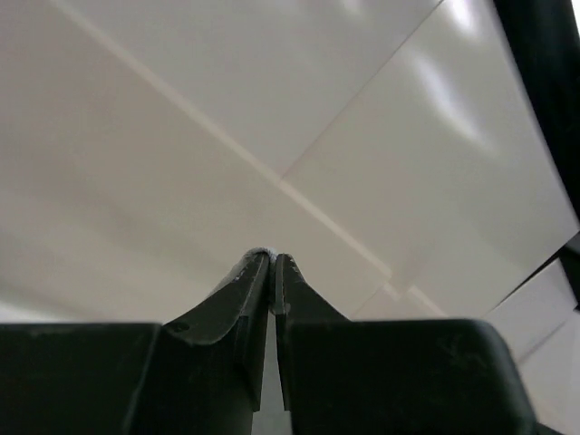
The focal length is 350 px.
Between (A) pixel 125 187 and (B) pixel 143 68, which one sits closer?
(B) pixel 143 68

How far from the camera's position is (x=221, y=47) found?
2.148 feet

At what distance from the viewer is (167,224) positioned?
2.551 ft

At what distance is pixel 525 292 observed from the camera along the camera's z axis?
1.336 metres

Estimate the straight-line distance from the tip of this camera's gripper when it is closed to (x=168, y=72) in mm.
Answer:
610

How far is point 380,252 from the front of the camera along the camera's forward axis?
40.92 inches

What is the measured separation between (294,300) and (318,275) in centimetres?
92.7

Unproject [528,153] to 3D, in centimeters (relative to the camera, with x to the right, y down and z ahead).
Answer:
(73.9, -20.8, 105.2)

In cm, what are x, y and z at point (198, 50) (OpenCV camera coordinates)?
(-15.6, -31.6, 64.3)

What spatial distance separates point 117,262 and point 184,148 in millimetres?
300

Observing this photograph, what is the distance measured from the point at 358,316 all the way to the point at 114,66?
951mm

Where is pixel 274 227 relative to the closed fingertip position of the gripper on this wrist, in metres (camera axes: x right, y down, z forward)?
(-0.018, -0.006, 0.730)

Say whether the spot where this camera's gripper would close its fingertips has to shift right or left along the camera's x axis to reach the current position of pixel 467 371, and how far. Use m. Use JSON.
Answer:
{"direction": "right", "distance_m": 0.021}

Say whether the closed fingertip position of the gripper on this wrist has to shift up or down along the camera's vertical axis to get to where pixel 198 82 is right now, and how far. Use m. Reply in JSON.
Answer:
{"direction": "up", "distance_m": 0.283}

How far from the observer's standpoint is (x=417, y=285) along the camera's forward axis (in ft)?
3.811

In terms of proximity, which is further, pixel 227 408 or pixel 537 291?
pixel 537 291

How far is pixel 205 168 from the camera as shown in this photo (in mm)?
750

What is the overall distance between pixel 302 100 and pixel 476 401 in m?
0.773

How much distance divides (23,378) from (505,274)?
153.4cm

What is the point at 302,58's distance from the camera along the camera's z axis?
0.710 meters

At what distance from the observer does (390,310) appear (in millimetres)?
1180

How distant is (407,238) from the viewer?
1.049 meters

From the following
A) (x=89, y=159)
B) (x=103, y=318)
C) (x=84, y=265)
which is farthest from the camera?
(x=103, y=318)

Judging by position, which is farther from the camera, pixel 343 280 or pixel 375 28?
pixel 343 280

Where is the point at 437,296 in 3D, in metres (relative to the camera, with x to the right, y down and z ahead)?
(0.538, 0.259, 1.229)

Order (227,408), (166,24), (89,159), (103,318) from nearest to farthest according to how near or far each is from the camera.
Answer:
(227,408) < (166,24) < (89,159) < (103,318)

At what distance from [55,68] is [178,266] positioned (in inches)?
18.19
